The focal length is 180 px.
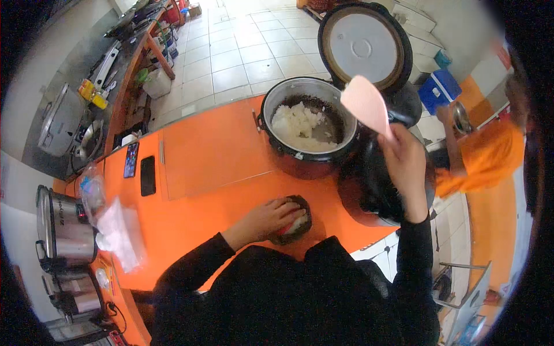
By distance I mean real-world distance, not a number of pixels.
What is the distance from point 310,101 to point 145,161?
27.12 inches

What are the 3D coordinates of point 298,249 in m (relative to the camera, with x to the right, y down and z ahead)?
(0.094, 0.221, 0.467)

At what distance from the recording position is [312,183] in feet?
1.554

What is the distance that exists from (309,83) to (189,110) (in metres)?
0.535

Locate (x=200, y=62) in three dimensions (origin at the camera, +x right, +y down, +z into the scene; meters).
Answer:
(-0.857, -1.438, 1.893)

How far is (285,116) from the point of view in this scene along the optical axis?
51.9 cm

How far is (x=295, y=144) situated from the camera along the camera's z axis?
52.1cm

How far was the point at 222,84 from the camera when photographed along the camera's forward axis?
5.680 ft

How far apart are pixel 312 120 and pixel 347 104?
0.840ft

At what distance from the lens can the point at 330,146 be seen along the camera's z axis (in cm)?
46.8

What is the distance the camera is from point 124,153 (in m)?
0.651

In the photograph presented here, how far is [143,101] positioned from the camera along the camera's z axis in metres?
1.574

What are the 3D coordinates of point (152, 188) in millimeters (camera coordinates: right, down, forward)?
(-447, 65, 598)

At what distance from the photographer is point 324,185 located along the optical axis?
47.4cm

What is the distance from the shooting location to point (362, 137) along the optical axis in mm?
397
